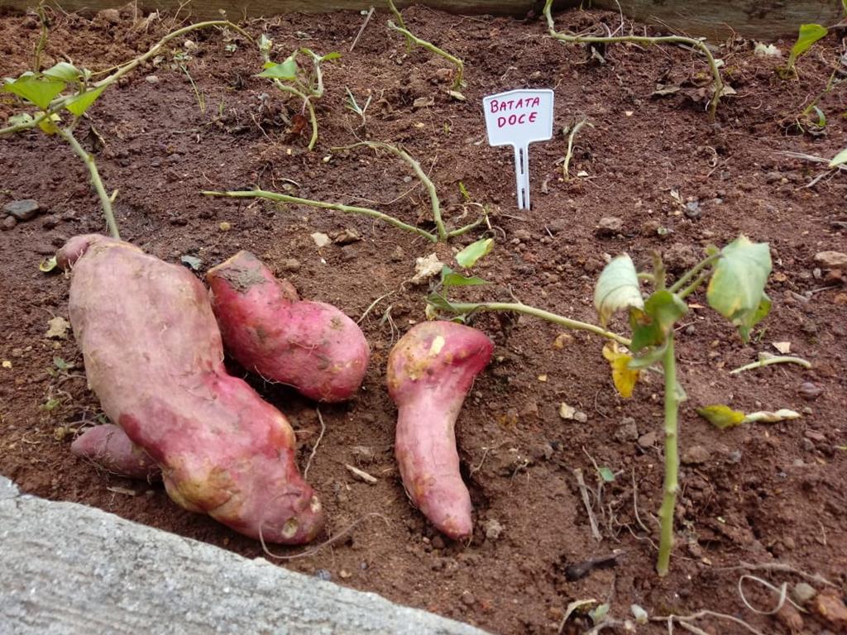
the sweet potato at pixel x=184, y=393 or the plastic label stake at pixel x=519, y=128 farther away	The plastic label stake
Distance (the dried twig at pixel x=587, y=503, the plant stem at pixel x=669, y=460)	111 mm
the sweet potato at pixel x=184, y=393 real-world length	297 mm
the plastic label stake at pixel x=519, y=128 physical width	68 mm
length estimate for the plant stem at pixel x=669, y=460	173 mm
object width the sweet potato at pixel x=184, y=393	93 mm
